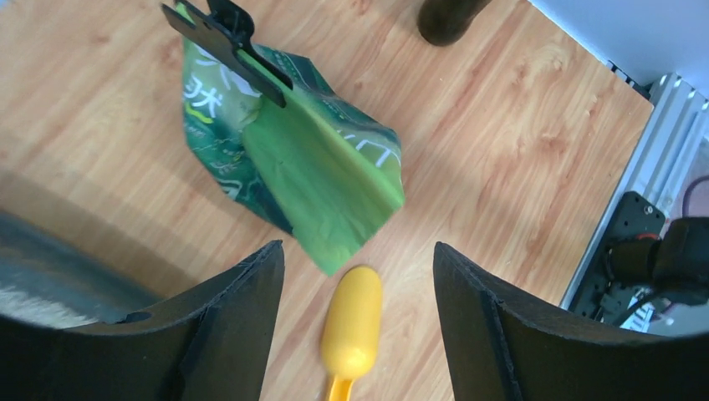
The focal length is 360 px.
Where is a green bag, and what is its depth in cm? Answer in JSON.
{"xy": [301, 159], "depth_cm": 25.7}
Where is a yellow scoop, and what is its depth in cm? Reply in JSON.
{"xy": [350, 334], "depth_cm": 36.7}
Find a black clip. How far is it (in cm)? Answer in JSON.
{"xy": [220, 32], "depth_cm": 20.7}
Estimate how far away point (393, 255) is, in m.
0.423
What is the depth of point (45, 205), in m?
0.352
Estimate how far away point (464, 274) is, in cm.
10.5
